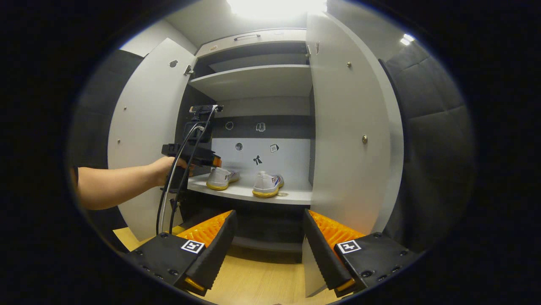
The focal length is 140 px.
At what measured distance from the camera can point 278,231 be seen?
0.42 metres

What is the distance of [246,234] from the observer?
1.282 feet

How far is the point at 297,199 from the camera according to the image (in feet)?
1.05

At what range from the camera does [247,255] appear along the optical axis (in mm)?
375

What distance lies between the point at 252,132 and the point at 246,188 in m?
0.31

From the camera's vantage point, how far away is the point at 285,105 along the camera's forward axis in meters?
0.59

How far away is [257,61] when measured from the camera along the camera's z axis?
470mm

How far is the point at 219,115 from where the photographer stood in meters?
0.64

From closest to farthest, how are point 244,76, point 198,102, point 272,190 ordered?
point 272,190, point 244,76, point 198,102

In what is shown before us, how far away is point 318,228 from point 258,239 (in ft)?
1.21

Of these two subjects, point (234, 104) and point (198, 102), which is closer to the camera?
point (198, 102)

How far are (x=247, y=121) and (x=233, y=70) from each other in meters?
0.29

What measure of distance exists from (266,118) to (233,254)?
0.68 metres

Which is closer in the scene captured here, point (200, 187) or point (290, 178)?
point (200, 187)

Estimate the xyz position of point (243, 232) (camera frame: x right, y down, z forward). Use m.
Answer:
(-0.099, 0.308, 0.398)

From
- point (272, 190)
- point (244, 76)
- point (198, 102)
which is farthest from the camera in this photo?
point (198, 102)

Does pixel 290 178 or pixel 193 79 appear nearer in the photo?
pixel 193 79

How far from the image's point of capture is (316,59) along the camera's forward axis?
0.762 feet

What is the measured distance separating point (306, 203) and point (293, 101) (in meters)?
0.50

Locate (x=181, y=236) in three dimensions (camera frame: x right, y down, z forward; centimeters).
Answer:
(-7.3, 7.4, 7.2)

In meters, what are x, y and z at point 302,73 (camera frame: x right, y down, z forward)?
(0.108, -0.320, 0.374)

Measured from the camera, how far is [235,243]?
1.075ft

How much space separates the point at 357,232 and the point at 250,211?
579 millimetres
